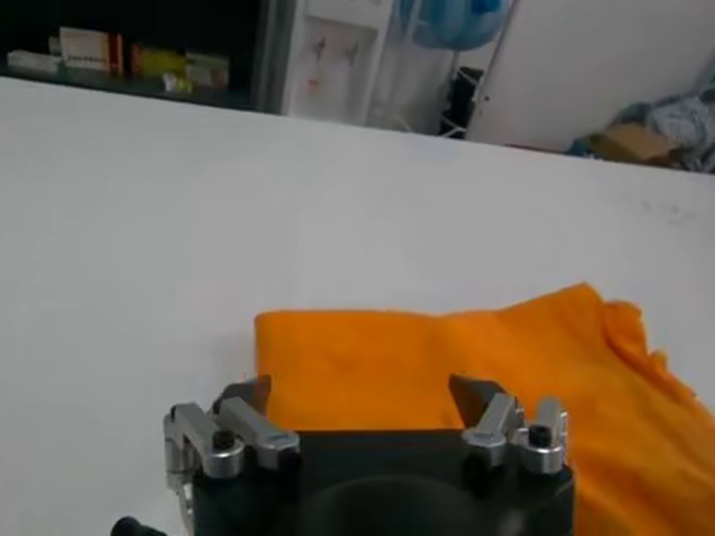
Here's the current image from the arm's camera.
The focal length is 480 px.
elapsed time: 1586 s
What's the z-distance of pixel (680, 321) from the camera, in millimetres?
around 441 mm
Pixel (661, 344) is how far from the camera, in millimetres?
around 401 mm
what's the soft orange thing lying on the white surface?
it looks like a piece of orange cloth.
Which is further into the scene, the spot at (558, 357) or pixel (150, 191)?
pixel (150, 191)
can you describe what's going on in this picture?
a dark gripper with metal-jointed fingers is at the bottom of the view, over a white table with an orange cloth on it. past the table there's a dark shelf with small boxes on the left, what looks like a water dispenser with a blue bottle in the middle, and a pile of stuff on the right.
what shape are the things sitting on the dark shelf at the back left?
they're mostly small and rectangular, like little boxes.
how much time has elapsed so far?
1586 seconds have elapsed.
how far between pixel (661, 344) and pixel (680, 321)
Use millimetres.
around 60 mm
